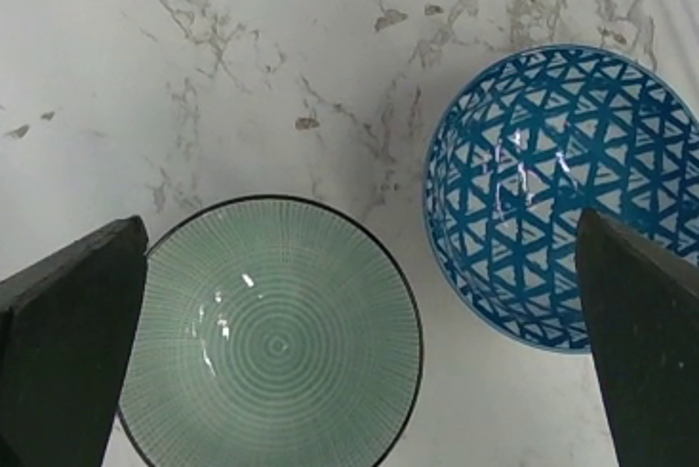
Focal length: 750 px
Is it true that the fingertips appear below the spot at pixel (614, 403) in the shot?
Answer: No.
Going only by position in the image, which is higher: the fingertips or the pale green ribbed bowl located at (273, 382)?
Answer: In the image, the fingertips appear higher than the pale green ribbed bowl located at (273, 382).
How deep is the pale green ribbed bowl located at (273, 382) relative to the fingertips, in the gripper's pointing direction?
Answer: 0.037 metres from the fingertips.
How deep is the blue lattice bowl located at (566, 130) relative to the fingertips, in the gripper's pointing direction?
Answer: 0.132 metres from the fingertips.
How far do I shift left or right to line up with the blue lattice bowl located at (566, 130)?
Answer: Looks like 0.090 metres right.
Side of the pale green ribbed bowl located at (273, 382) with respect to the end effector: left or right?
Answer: Should be left.
